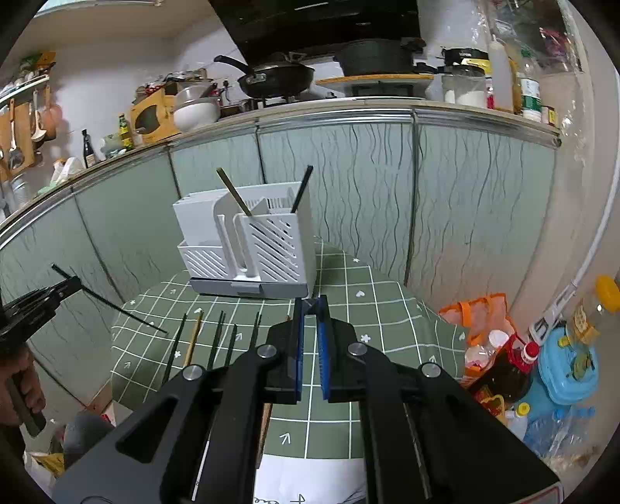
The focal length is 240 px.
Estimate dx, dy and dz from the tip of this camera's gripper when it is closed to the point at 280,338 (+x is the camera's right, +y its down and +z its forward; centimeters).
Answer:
(-1.2, 0.0, -3.8)

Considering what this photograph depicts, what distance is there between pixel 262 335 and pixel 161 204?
784 millimetres

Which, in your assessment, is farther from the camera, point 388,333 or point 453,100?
point 453,100

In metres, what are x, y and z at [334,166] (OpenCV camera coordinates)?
(0.074, -0.224, 0.623)

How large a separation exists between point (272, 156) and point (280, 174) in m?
0.062

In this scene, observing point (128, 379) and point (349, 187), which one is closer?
point (128, 379)

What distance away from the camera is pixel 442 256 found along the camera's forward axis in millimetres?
615

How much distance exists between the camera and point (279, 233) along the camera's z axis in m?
0.338

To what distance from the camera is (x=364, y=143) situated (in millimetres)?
560

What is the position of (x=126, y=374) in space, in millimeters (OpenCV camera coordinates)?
(-303, 211, 267)

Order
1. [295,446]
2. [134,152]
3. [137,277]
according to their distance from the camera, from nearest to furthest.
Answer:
[295,446]
[134,152]
[137,277]

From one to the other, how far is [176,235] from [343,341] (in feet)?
3.364

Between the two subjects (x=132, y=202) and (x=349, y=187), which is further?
(x=132, y=202)

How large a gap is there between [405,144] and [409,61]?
41.3 centimetres

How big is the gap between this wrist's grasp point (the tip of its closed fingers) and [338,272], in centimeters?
34.0

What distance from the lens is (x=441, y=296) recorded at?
682 mm

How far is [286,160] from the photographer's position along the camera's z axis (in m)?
0.665

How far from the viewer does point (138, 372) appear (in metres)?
0.275

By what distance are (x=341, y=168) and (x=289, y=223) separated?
1.203 feet

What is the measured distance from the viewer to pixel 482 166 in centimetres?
44.9

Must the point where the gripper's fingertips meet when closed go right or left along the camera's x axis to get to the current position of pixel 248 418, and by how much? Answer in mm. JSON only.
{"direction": "left", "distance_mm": 17}

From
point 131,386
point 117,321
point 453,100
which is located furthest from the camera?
point 453,100

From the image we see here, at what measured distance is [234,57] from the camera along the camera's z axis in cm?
102.9

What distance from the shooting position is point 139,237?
2.448 ft

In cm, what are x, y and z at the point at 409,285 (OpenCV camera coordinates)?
(32.6, 11.9, 71.1)

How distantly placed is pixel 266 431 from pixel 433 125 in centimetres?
66.0

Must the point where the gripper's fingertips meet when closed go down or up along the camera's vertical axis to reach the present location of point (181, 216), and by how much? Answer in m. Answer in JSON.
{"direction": "up", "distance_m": 0.094}
